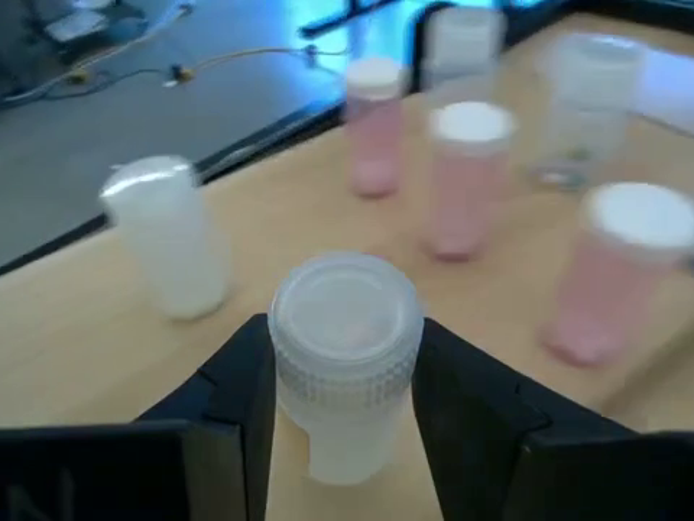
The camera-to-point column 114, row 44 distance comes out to 274.4 cm.
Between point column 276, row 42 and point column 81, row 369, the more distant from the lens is point column 276, row 42.
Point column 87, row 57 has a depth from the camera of 262.6 cm.
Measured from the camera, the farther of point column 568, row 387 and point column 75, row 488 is point column 568, row 387.
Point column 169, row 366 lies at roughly 17.3 cm from the camera.
